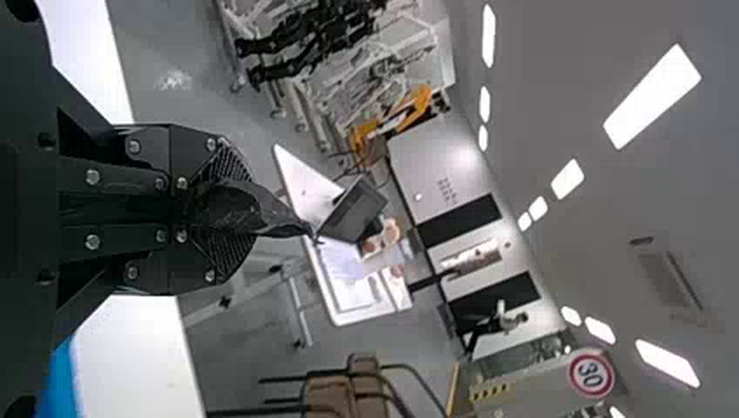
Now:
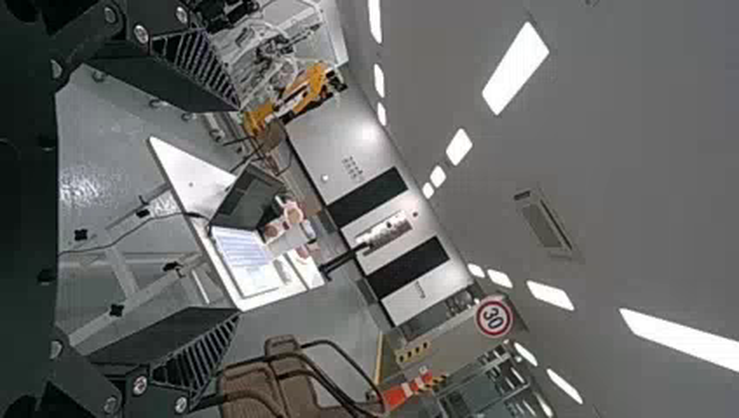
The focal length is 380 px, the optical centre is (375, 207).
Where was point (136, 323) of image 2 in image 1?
[238, 316]
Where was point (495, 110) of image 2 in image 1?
[618, 144]
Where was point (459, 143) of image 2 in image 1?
[568, 175]
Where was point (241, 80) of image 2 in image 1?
[351, 97]
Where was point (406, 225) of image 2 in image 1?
[497, 255]
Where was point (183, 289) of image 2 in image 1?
[281, 291]
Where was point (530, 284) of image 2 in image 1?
[641, 344]
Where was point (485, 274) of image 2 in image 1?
[581, 322]
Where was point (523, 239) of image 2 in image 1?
[636, 291]
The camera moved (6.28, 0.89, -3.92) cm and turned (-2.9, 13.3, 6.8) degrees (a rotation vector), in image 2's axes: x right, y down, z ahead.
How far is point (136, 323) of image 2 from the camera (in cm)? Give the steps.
Match in image 1: (238, 316)
Lens distortion: small
Corrected for the turn = (238, 316) rotated by (2.9, -13.3, -6.8) degrees = (145, 329)
Disparity in x = 145 - 136 = 9 px, too small to triangulate
Depth by eye ≈ 167.2 cm
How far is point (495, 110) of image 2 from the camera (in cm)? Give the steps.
Match in image 1: (618, 144)
Lens distortion: small
Corrected for the turn = (618, 144) rotated by (2.9, -13.3, -6.8) degrees = (501, 111)
Disparity in x = 501 - 495 = 6 px, too small to triangulate
Depth by eye ≈ 364.9 cm
